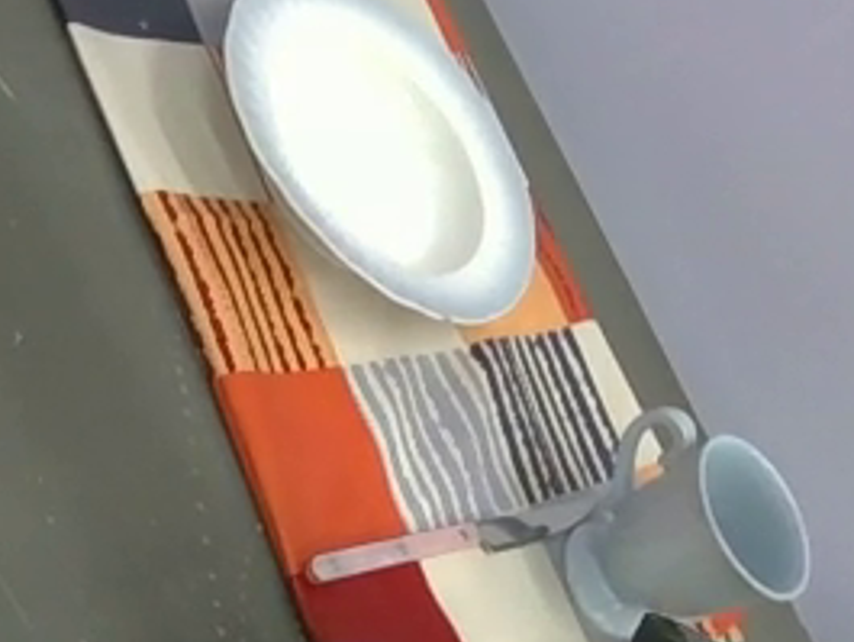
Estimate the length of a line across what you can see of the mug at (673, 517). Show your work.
Physical size ≈ 11.4 cm
Endpoints: (567, 547), (787, 487)
Size in pixels = √((787 − 567)² + (547 − 487)²) = 228 px
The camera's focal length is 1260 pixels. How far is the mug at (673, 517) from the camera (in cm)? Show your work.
Distance = focal length × physical size / size in pixels = 1260 × 11.4 / 228 = 63.0 cm
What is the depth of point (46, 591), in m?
0.467
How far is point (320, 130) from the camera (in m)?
0.653
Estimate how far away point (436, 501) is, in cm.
61.8
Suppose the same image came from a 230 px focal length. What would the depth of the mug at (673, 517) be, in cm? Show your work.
Distance = focal length × physical size / size in pixels = 230 × 11.4 / 228 = 11.5 cm
